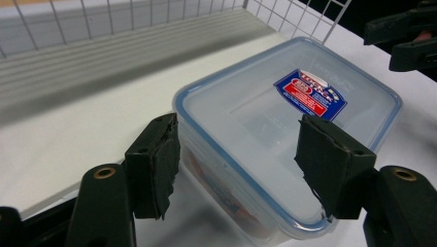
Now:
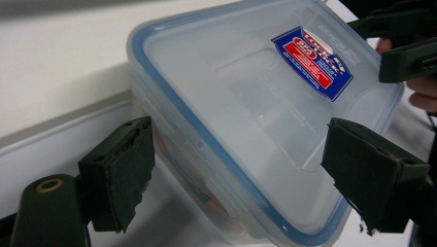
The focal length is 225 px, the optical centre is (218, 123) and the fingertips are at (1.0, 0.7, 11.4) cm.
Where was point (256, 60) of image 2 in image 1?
[260, 101]
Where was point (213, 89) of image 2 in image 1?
[230, 126]
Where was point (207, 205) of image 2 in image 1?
[237, 214]
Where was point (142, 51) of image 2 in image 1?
[182, 108]
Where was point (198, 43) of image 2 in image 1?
[218, 96]
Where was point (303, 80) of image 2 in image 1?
[300, 112]
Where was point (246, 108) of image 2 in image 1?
[256, 138]
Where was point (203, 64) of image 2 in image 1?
[222, 110]
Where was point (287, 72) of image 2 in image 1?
[286, 107]
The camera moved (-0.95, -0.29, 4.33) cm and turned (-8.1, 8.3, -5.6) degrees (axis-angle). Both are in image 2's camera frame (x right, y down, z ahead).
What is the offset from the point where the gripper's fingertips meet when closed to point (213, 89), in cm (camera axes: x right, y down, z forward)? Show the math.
In image 1: (230, 126)
Lens distortion: small
With the camera's turn undone = (230, 126) rotated by (8.1, -8.3, 5.6) degrees = (199, 94)
Disparity in x = 199 − 213 = -14 px
Pixels from centre = 199 − 218 = -19 px
Depth = (focal length × move right − pixels from centre × move ahead) / disparity = (225 × (-0.95) − (-19) × 4.33) / (-14) = (-213.75 − (-82.27)) / (-14) = -131.48 / (-14) = 9.4 cm
Right of the camera = (x − centre x) × depth / focal length = (213 − 218) × 9.4 / 225 = -0.2 cm
Down from the camera = (y − centre y) × depth / focal length = (89 − 123) × 9.4 / 225 = -1.4 cm
From the fingertips = (right, down, depth) − fingertips = (-0.2, -1.4, 9.4) − (1.0, 0.7, 11.4) = (-1.2, -2.1, -2.0) cm
Between the fingers? no
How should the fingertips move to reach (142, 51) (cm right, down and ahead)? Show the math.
In image 1: (182, 108)
Lens distortion: small
With the camera's turn undone = (182, 108) rotated by (8.1, -8.3, 5.6) degrees = (150, 69)
Disparity in y = 69 − 51 = 18 px
Pixels from centre = 69 − 123 = -54 px
Depth = (focal length × move down − pixels from centre × move ahead) / disparity = (225 × (-0.29) − (-54) × 4.33) / 18 = (-65.25 − (-233.82)) / 18 = 168.57 / 18 = 9.4 cm
Right of the camera = (x − centre x) × depth / focal length = (142 − 218) × 9.4 / 225 = -3.2 cm
Down from the camera = (y − centre y) × depth / focal length = (51 − 123) × 9.4 / 225 = -3.0 cm
From the fingertips = (right, down, depth) − fingertips = (-3.2, -3.0, 9.4) − (1.0, 0.7, 11.4) = (-4.2, -3.7, -2.0) cm
Between the fingers? no
